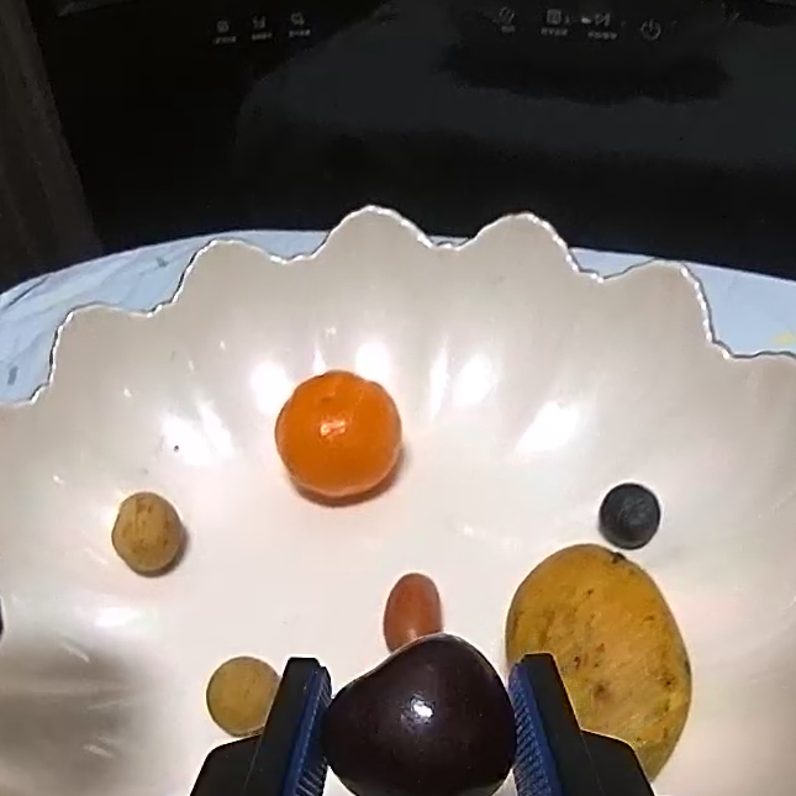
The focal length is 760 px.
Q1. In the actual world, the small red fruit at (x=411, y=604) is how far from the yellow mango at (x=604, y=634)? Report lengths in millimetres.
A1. 61 millimetres.

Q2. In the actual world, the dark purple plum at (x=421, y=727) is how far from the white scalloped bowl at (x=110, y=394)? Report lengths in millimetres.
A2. 217 millimetres.

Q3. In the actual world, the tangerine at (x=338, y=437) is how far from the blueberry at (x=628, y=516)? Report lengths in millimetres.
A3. 100 millimetres.

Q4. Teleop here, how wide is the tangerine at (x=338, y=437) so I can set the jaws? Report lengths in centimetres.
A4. 4.3 centimetres.

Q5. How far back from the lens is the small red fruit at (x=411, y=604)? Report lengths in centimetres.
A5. 22.3 centimetres.

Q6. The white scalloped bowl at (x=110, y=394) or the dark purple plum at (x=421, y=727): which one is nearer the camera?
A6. The dark purple plum.

